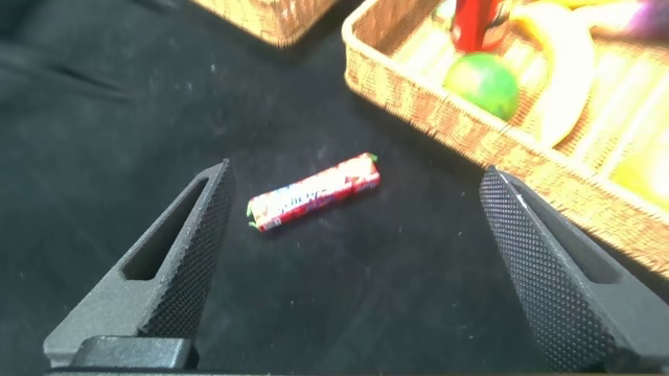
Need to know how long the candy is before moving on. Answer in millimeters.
That's around 131 mm.
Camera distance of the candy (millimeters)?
324 mm.
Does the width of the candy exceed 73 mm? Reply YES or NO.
NO.
